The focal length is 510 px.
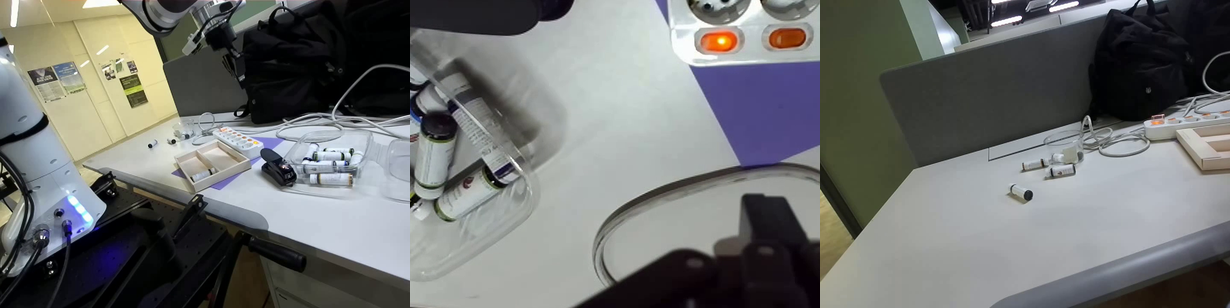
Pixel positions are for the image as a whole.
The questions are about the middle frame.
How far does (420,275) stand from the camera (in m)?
0.466

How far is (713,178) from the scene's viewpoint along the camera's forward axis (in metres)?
0.405

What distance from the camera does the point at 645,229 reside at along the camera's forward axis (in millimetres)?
437

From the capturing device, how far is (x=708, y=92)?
1.209ft

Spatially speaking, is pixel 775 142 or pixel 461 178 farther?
pixel 461 178

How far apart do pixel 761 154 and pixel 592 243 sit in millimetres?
166

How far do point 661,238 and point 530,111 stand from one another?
153mm

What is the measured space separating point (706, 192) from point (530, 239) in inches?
6.33

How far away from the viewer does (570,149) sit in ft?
1.338

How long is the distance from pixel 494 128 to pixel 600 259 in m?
0.156

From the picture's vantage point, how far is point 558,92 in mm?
385

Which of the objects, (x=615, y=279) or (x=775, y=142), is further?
(x=615, y=279)

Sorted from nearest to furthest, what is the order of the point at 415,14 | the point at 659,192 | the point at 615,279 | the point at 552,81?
the point at 415,14
the point at 552,81
the point at 659,192
the point at 615,279

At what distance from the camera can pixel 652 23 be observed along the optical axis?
35.1 centimetres

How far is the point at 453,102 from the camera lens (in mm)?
371

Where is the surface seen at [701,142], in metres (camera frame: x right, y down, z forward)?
(0.067, -0.009, 0.390)

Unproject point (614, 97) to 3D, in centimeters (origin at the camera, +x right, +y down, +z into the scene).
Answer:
(0.0, -4.2, 38.1)
